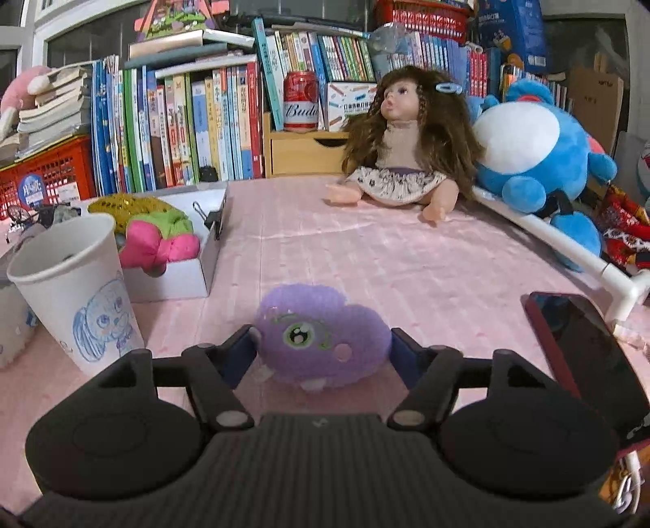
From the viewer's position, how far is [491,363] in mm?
78

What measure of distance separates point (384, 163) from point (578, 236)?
0.29 metres

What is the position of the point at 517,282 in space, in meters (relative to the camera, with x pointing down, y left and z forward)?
(0.023, -0.190, 0.249)

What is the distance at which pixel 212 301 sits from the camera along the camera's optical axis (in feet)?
0.74

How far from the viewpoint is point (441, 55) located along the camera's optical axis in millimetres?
502

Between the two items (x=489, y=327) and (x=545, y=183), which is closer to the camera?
(x=489, y=327)

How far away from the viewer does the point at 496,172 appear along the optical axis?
0.33 metres

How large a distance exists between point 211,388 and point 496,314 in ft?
0.72

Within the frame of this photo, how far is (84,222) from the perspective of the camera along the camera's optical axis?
150mm

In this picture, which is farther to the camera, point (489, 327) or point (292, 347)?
point (489, 327)

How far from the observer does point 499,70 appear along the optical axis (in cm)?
49.8

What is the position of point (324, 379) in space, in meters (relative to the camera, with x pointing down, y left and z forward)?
(0.051, -0.002, 0.121)

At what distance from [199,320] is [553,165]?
1.295 ft

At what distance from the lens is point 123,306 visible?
0.15 m

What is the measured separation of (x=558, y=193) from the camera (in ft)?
0.87

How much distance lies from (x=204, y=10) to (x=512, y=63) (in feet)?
2.22

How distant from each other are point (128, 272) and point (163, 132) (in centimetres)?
42.4

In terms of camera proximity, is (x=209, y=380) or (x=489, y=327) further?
(x=489, y=327)

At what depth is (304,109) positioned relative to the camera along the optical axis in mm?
492

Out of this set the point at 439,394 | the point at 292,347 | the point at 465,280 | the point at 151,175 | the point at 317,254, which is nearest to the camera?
the point at 439,394

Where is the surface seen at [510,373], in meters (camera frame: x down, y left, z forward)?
(0.034, -0.056, 0.072)

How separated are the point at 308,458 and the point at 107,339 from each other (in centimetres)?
15.1

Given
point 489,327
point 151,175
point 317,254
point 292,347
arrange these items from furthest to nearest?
point 151,175, point 317,254, point 489,327, point 292,347
